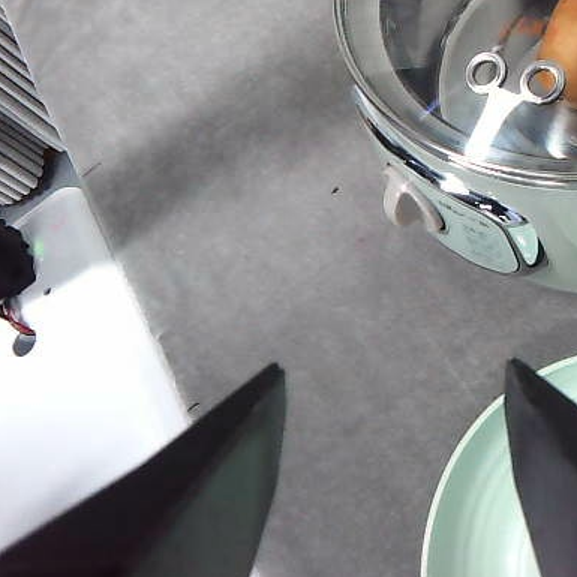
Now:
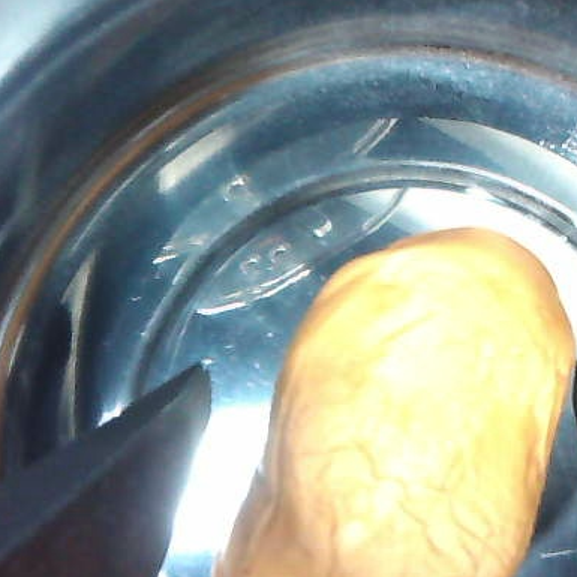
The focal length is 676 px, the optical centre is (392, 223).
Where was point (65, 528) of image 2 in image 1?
on the gripper
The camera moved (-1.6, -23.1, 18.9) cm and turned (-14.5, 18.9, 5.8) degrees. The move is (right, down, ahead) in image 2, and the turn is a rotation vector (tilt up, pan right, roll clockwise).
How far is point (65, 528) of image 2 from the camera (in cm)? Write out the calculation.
Match in image 1: it moves with the camera, so can't triangulate
Depth by eye ≈ 7.8 cm
